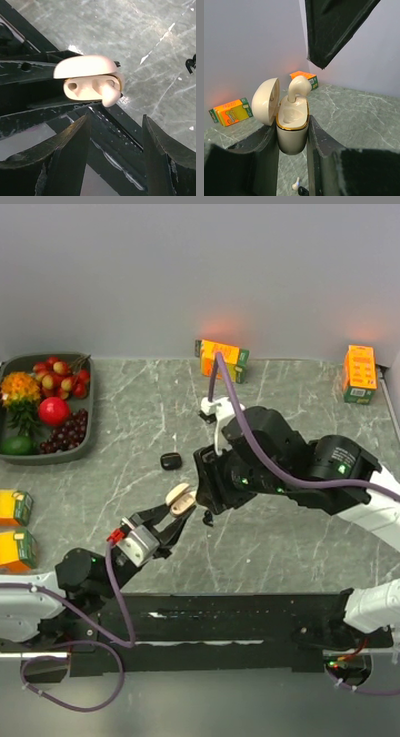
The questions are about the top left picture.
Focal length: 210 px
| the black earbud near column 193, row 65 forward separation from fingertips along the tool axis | 23.3 cm |
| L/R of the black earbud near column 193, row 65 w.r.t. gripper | Right |
